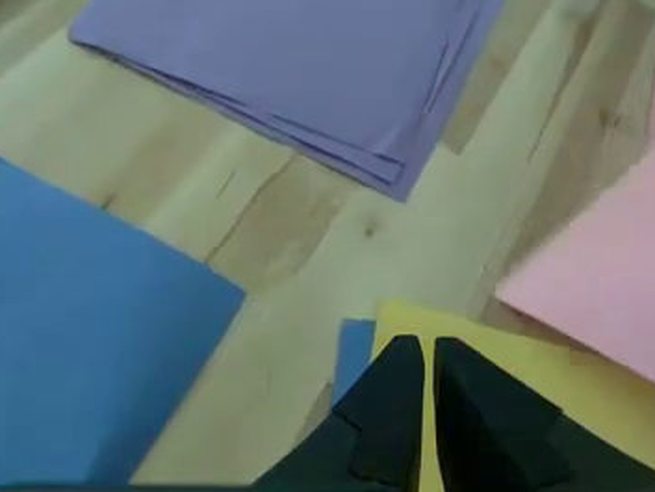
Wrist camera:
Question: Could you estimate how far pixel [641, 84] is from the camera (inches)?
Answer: 18.3

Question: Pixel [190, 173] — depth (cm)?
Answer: 36.4

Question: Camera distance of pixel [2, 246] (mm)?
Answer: 325

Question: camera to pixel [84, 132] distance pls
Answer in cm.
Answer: 36.6

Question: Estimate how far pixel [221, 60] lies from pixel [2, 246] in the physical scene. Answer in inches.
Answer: 7.0

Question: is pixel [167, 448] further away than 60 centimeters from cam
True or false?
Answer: False

